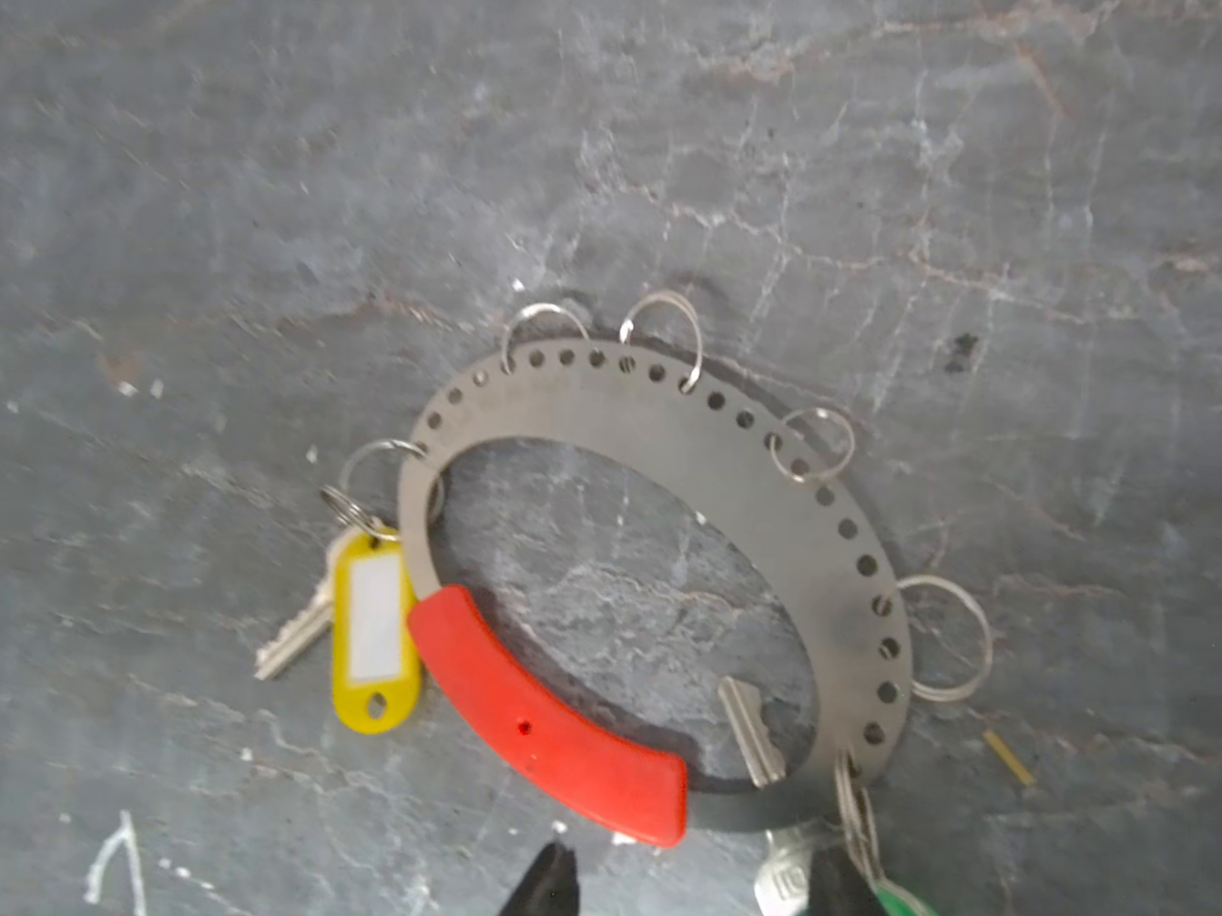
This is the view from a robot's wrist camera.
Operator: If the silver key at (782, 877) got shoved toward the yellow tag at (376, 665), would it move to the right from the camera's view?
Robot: no
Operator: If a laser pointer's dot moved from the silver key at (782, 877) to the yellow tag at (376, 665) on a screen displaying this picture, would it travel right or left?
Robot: left
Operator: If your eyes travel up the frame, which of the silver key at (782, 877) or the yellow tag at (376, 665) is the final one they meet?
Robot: the yellow tag
